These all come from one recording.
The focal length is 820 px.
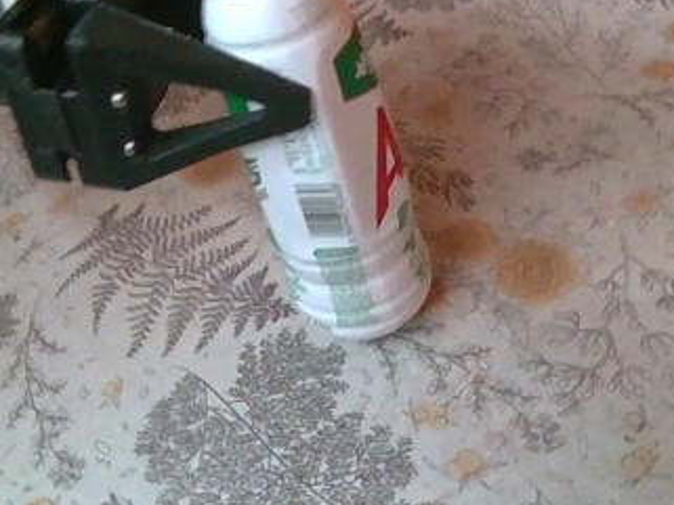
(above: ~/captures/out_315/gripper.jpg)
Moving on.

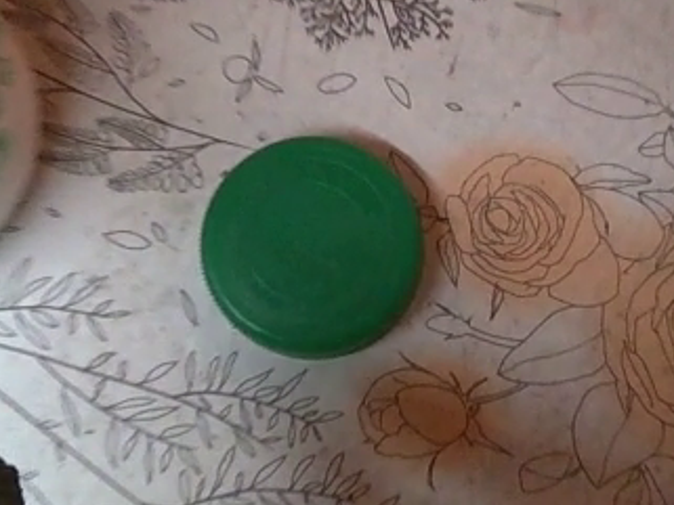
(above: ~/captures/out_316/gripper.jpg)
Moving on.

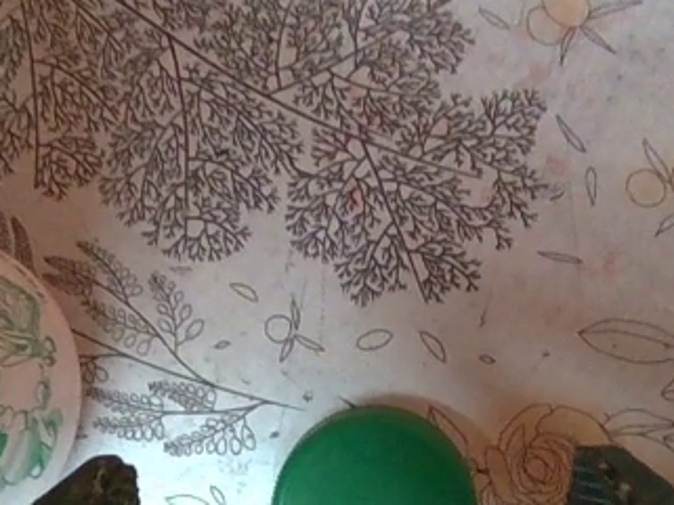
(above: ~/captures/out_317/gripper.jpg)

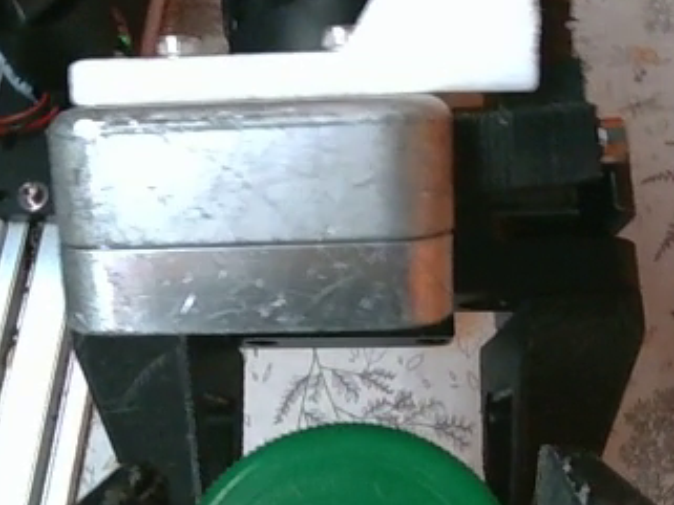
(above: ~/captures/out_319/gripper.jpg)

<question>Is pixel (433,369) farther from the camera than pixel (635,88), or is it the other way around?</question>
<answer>Between pixel (433,369) and pixel (635,88), the more distant from the lens is pixel (635,88).</answer>
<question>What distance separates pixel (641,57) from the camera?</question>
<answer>By my estimate, pixel (641,57) is 447 mm from the camera.</answer>
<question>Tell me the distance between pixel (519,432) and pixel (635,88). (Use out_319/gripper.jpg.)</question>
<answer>The actual distance between pixel (519,432) and pixel (635,88) is close to 348 mm.</answer>
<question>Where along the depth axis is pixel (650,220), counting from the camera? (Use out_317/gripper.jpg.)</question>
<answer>From where the picture was taken, pixel (650,220) is about 170 mm away.</answer>
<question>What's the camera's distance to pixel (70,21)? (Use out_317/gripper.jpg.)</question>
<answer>Seen from the camera, pixel (70,21) lies at a depth of 185 mm.</answer>
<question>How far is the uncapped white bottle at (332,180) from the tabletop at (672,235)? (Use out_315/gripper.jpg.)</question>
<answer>The straight-line distance between the uncapped white bottle at (332,180) and the tabletop at (672,235) is 184 mm.</answer>
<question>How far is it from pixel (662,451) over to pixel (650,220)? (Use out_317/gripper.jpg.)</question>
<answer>Taking depth into account, pixel (662,451) and pixel (650,220) are 47 mm apart.</answer>
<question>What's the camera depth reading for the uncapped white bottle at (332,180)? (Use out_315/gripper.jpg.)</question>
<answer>The camera sees the uncapped white bottle at (332,180) at a depth of 312 mm.</answer>
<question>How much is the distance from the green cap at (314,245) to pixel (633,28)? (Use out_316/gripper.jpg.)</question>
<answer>Straight-line distance, the green cap at (314,245) to pixel (633,28): 75 mm.</answer>
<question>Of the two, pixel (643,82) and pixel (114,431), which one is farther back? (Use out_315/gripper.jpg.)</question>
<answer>Of pixel (643,82) and pixel (114,431), the one with the larger depth is pixel (643,82).</answer>
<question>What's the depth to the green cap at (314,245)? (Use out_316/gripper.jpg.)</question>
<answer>The range from the camera to the green cap at (314,245) is 147 mm.</answer>
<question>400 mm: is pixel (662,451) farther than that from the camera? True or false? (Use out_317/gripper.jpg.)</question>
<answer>False</answer>
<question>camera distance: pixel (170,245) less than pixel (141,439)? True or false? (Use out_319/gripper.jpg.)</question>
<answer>True</answer>
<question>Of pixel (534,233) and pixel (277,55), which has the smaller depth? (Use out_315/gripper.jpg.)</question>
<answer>Between pixel (534,233) and pixel (277,55), the lens is nearest to pixel (277,55).</answer>
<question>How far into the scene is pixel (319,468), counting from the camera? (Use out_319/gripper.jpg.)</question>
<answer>The distance from the camera to pixel (319,468) is 87 mm.</answer>
